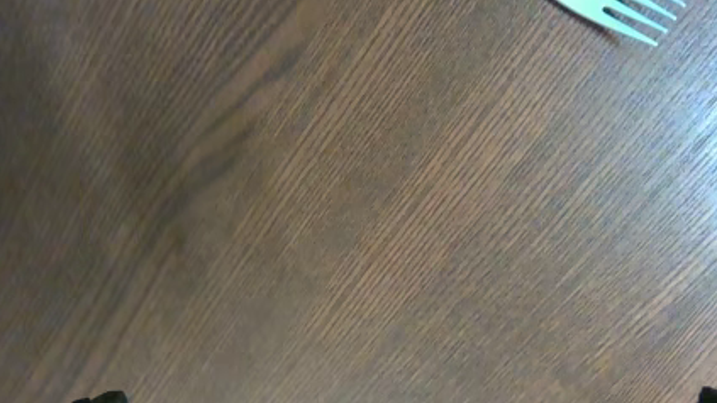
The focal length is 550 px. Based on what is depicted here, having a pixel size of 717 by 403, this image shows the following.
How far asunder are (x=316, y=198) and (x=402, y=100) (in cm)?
5.6

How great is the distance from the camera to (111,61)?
0.238 meters

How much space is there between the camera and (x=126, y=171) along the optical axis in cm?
24.8

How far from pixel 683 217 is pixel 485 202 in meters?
0.083

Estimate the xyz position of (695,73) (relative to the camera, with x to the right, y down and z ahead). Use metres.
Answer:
(0.132, -0.050, 0.207)

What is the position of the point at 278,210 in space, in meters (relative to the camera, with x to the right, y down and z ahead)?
(-0.034, 0.004, 0.243)

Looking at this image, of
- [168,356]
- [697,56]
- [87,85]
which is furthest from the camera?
[168,356]

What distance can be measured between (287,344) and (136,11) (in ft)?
0.514

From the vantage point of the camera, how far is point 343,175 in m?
0.235

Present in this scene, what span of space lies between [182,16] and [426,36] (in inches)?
3.89

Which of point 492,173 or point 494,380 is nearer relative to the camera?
point 492,173

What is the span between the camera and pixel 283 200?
0.792 feet

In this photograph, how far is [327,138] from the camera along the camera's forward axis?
233mm

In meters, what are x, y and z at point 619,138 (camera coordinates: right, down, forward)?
(0.106, -0.026, 0.216)

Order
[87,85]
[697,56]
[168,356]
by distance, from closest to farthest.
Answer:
[697,56], [87,85], [168,356]

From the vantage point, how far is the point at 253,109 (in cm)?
23.4

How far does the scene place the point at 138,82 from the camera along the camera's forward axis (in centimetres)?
23.8

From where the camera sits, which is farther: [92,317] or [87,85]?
[92,317]

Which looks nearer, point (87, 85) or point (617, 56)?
point (617, 56)

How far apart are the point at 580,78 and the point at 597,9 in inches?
1.03

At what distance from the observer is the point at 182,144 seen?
0.242 meters

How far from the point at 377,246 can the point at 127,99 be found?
0.402ft

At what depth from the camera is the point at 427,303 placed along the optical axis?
24.3cm
